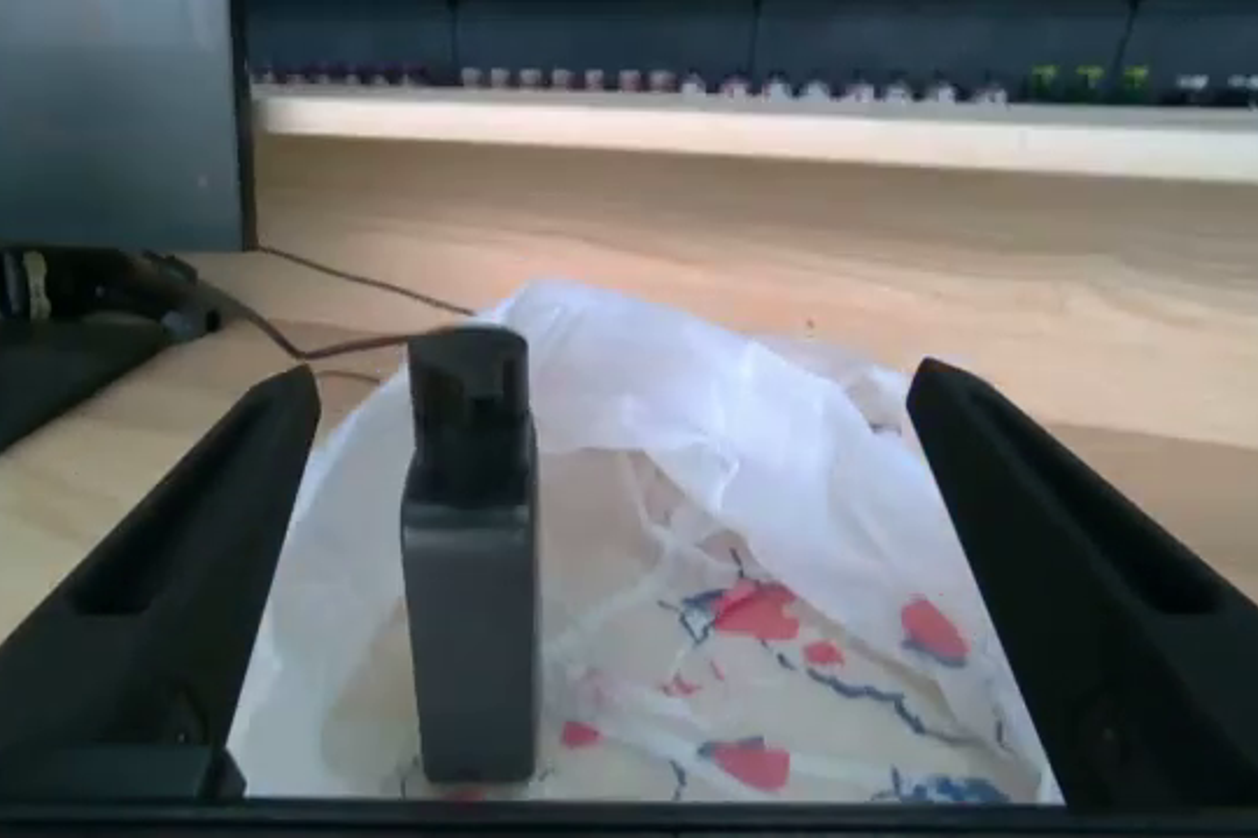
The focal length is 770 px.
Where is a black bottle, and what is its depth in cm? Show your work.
Position in the image: (469, 503)
Opposite edges: (404, 555), (534, 553)
Size in the image = √((534 - 404)² + (555 - 553)²) = 130 px
Physical size ≈ 3.3 cm
Distance = focal length · physical size / size in the image = 770 · 3.3 / 130 = 19.5 cm
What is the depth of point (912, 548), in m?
0.29
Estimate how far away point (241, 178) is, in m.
0.40
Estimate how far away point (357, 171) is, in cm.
50.9
